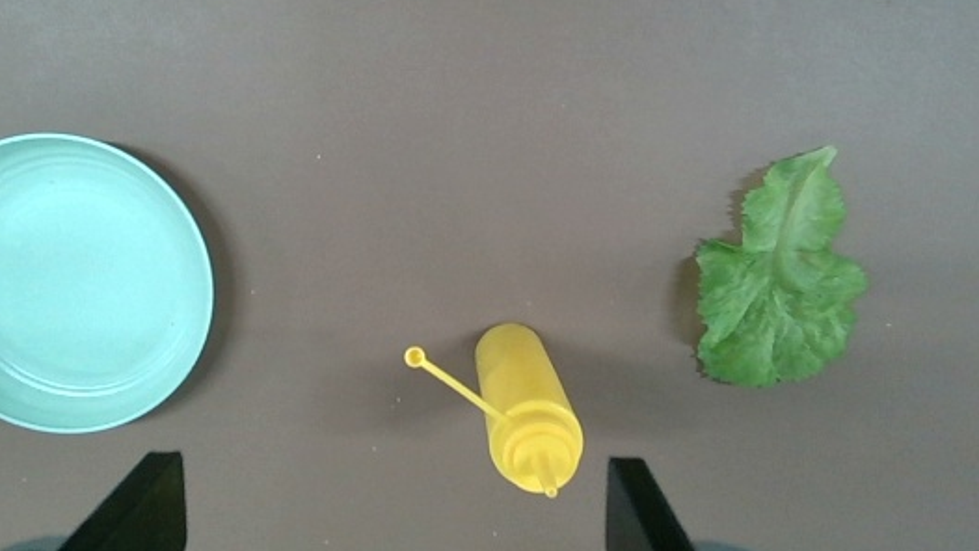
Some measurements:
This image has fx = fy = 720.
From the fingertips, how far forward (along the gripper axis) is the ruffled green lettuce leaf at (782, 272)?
I'd say 31.1 cm.

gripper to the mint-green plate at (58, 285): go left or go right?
Easy: left.

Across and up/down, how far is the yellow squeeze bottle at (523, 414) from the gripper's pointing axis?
Move the gripper 5.0 cm right and 6.4 cm down.

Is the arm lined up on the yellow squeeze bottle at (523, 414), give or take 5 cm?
No

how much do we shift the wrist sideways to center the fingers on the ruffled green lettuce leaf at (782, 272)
Should be 23.5 cm right.

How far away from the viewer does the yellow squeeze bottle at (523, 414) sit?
Close to 35.9 cm.

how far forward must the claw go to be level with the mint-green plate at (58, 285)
Close to 31.9 cm.

